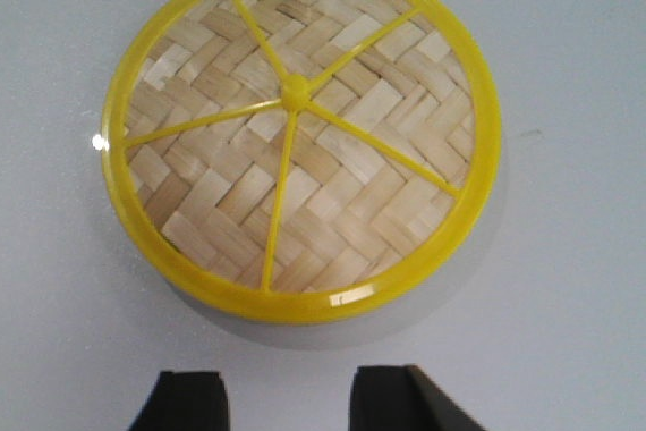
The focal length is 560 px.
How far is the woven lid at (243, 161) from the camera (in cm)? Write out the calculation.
True size ≈ 21.3 cm
Endpoints: (104, 161), (495, 161)
Apparent size = 495 − 104 = 391 px
Depth = focal length × true size / apparent size = 560 × 21.3 / 391 = 30.5 cm
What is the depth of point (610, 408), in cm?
28.9
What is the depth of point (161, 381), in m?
0.106
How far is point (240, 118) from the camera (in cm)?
29.5
